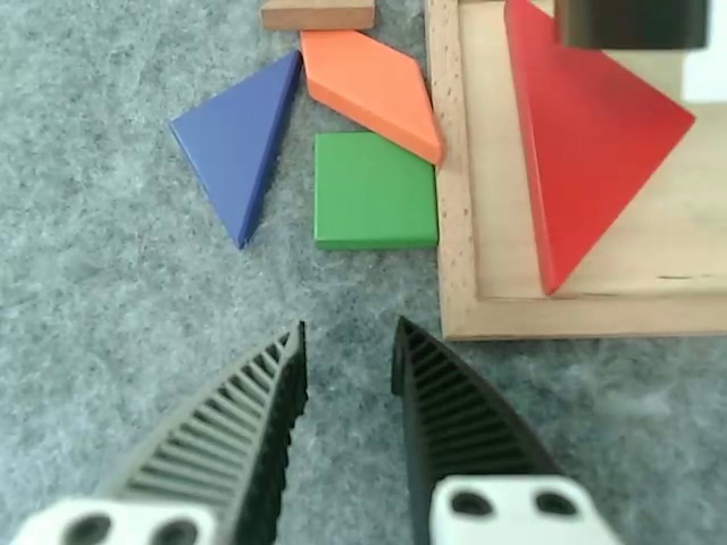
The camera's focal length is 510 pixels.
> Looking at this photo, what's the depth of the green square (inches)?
6 inches
